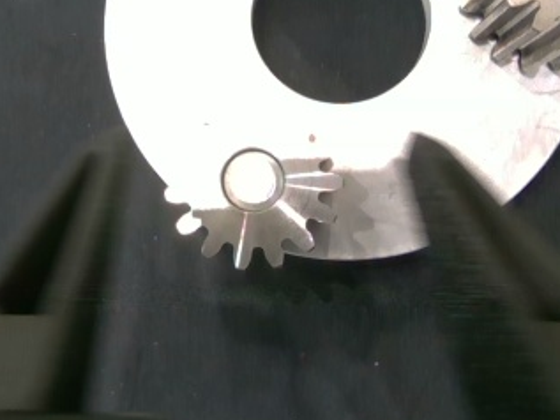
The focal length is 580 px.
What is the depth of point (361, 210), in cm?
16.5
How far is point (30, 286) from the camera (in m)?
0.084
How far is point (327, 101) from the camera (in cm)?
17.3
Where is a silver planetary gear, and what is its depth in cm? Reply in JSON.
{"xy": [274, 187], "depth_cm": 13.5}
